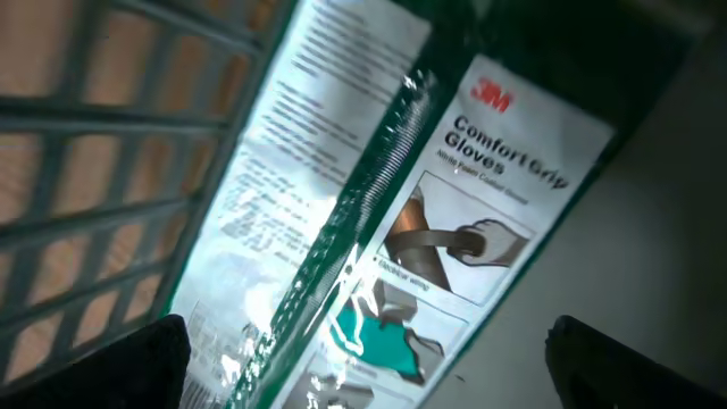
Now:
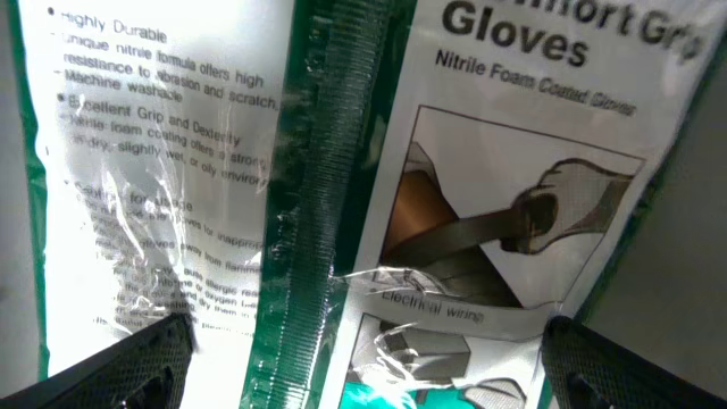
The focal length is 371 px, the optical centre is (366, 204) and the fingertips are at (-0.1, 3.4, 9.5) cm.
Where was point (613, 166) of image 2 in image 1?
[517, 230]
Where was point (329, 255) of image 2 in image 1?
[360, 229]
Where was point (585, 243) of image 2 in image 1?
[499, 272]
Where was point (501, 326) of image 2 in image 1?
[437, 298]
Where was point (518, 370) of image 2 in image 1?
[442, 334]
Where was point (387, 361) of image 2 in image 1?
[371, 300]
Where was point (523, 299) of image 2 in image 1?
[453, 288]
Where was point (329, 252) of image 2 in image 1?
[360, 228]
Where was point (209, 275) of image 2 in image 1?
[290, 224]
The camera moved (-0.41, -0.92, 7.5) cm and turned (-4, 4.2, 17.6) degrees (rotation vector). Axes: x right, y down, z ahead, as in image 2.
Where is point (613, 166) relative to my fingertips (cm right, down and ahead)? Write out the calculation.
Match in image 1: (517, 230)
Lens distortion: small
Corrected for the turn = (517, 230) rotated by (4, -4.2, -17.6) degrees = (484, 163)
Shift in x = 484 - 613 = -129 px
Pixels from centre = 484 - 366 = 118 px
Depth = (focal length · move right - pixels from centre · move ahead) / shift = (371 · (-0.41) - 118 · 7.5) / (-129) = (-152.11 - 885) / (-129) = -1037.11 / (-129) = 8.0 cm
Right of the camera = (x - centre x) · depth / focal length = (613 - 366) · 8.0 / 371 = 5.3 cm
Down from the camera = (y - centre y) · depth / focal length = (166 - 204) · 8.0 / 371 = -0.8 cm
From the fingertips = (right, down, depth) - fingertips = (5.3, -0.8, 8.0) - (-0.1, 3.4, 9.5) = (5.4, -4.2, -1.5) cm
Between the fingers? no
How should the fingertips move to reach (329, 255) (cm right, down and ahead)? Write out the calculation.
Match in image 1: (360, 229)
Lens distortion: small
Corrected for the turn = (360, 229) rotated by (4, -4.2, -17.6) degrees = (337, 208)
Shift in y = 208 - 255 = -47 px
Pixels from centre = 208 - 204 = 4 px
Depth = (focal length · move down - pixels from centre · move ahead) / shift = (371 · (-0.92) - 4 · 7.5) / (-47) = (-341.32 - 30) / (-47) = -371.32 / (-47) = 7.9 cm
Right of the camera = (x - centre x) · depth / focal length = (329 - 366) · 7.9 / 371 = -0.8 cm
Down from the camera = (y - centre y) · depth / focal length = (255 - 204) · 7.9 / 371 = 1.1 cm
From the fingertips = (right, down, depth) - fingertips = (-0.8, 1.1, 7.9) - (-0.1, 3.4, 9.5) = (-0.7, -2.3, -1.6) cm
Between the fingers? no
